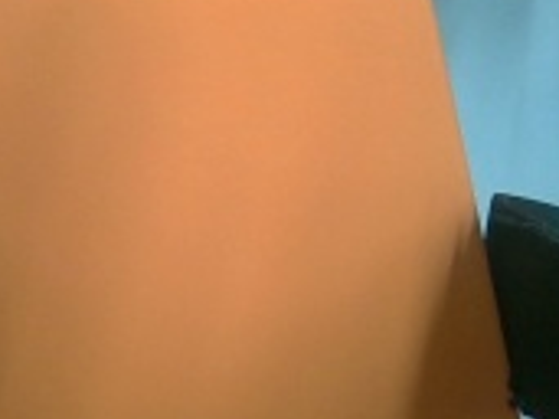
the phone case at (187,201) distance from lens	3.3 in
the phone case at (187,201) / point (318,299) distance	0.8 in
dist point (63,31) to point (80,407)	1.8 in
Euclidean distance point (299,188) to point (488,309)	1.0 in
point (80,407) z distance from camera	3.0 in
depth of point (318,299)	3.4 in
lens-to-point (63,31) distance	3.4 in
